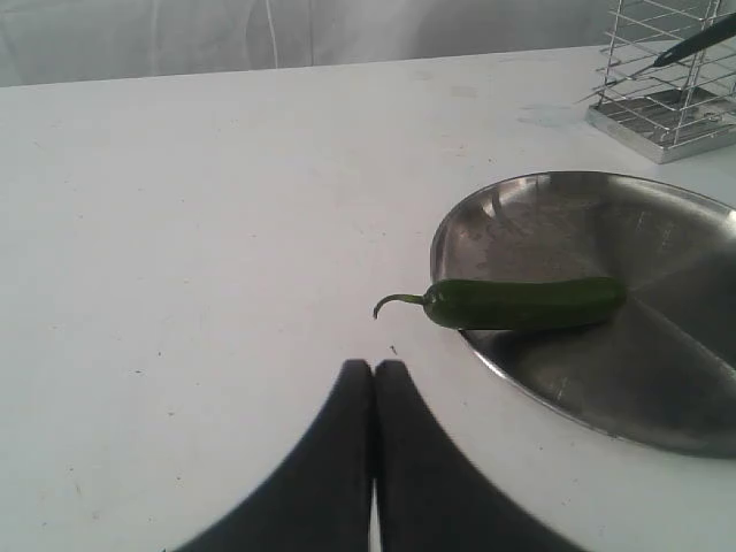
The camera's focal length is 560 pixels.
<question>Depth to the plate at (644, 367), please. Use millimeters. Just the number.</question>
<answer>318</answer>
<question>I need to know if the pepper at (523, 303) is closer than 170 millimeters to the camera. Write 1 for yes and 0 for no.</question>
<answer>0</answer>
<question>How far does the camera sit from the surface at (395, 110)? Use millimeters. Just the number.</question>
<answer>615</answer>
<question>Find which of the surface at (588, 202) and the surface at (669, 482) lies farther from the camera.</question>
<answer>surface at (588, 202)</answer>
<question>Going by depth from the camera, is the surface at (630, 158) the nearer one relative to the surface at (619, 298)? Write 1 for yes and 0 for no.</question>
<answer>0</answer>
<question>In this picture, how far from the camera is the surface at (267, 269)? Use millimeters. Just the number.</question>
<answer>388</answer>
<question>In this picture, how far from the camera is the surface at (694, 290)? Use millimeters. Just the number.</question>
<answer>365</answer>
